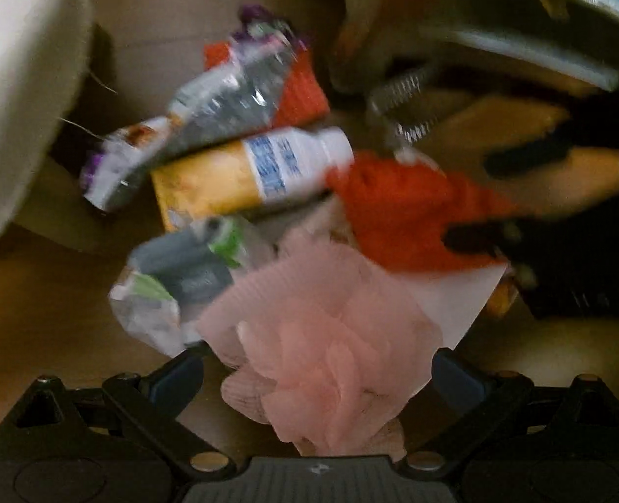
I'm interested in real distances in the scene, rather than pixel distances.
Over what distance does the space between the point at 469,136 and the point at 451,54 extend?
3.94 inches

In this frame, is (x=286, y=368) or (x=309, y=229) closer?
(x=286, y=368)

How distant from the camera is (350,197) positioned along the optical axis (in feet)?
0.73

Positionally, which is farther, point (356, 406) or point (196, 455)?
point (356, 406)

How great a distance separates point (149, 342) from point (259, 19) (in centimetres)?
21.3

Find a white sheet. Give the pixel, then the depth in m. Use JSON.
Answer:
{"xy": [450, 302], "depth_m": 0.214}

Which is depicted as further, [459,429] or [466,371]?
[466,371]

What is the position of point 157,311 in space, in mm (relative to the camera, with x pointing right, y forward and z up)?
(-87, 196, -34)

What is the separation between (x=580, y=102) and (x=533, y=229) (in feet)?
0.25

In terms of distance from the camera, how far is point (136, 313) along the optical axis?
198 mm

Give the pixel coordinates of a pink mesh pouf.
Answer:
[322,346]

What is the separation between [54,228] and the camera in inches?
7.99

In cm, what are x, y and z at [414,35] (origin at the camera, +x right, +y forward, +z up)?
(6.5, 19.5, 13.5)

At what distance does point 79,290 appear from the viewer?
0.776 feet

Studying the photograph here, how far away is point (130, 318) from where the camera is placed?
200mm

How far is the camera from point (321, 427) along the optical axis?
143 mm

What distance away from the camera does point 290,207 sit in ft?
0.85

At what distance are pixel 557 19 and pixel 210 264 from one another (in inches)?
12.25

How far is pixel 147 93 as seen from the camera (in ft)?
0.84
